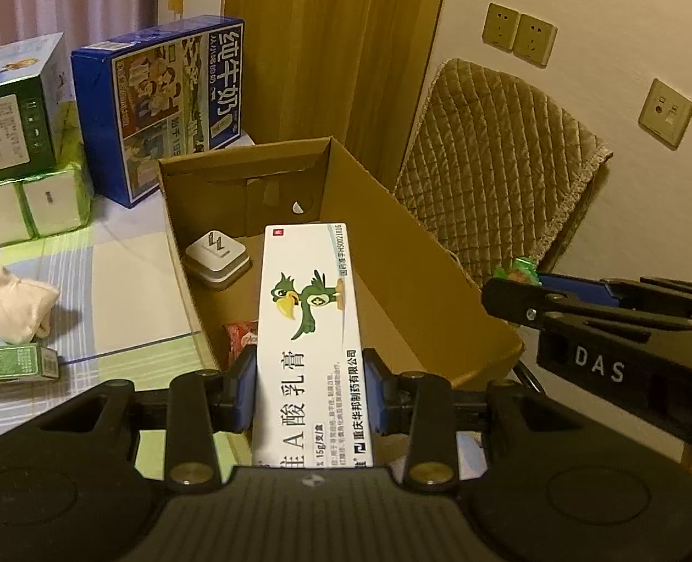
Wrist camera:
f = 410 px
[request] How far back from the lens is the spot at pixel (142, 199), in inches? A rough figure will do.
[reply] Approx. 21 in
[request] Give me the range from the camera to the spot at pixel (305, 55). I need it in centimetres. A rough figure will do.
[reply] Approx. 71 cm
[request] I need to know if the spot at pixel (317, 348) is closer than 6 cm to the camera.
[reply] No
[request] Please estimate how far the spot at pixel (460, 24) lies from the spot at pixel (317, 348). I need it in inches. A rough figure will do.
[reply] Approx. 35 in
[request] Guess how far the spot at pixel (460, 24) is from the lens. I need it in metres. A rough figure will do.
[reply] Approx. 0.76 m
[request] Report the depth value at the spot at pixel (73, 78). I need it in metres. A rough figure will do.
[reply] Approx. 0.40 m
